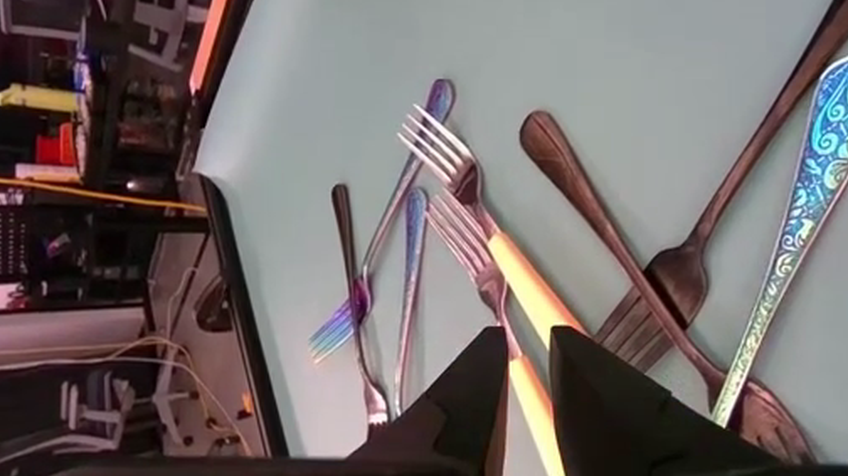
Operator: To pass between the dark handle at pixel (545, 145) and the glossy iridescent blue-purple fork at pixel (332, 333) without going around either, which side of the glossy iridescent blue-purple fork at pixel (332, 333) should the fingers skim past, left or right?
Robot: Right.
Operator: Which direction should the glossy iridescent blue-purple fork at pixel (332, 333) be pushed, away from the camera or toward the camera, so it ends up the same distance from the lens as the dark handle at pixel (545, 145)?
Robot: Toward the camera.
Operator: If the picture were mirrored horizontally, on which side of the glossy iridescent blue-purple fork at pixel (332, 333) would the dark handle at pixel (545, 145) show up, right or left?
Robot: Left.
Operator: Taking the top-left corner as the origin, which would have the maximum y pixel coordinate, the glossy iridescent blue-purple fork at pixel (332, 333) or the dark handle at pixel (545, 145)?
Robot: The glossy iridescent blue-purple fork.
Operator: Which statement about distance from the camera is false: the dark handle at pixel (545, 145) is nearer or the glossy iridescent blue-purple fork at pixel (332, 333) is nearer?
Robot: The glossy iridescent blue-purple fork is nearer.
